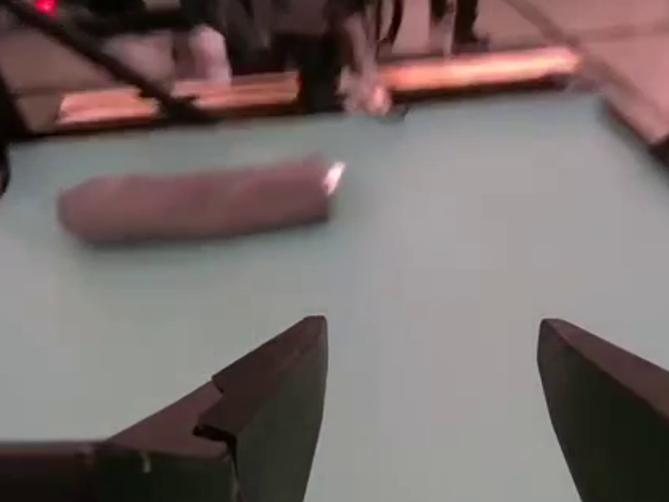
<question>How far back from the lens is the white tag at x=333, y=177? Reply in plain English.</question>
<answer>Close to 23.7 inches.</answer>
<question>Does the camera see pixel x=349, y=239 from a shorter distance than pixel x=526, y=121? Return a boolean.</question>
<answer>True</answer>
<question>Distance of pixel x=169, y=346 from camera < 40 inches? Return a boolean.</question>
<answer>True</answer>
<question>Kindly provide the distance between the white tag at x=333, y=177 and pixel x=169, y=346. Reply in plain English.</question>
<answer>The distance is about 10.1 inches.</answer>
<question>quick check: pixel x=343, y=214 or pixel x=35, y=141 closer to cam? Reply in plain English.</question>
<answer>Pixel x=343, y=214 is closer to the camera.</answer>
